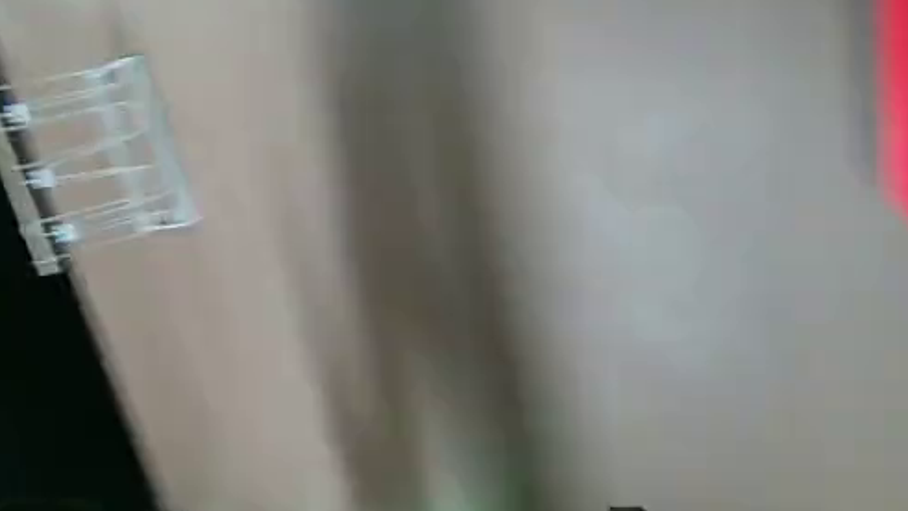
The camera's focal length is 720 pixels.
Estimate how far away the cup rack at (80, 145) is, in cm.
110.0
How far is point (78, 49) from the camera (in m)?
1.016
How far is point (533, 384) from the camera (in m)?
0.661
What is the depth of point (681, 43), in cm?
46.3
